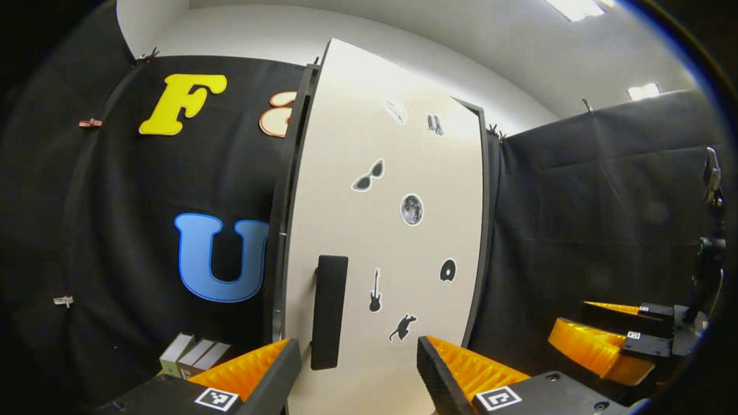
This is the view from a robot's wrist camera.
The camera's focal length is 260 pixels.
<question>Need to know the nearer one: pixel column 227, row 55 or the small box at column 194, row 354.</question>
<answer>The small box at column 194, row 354.</answer>
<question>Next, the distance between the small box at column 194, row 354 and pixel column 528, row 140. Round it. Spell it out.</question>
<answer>Sixty-five inches.</answer>
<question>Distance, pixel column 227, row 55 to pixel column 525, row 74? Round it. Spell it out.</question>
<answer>Seventy-seven inches.</answer>
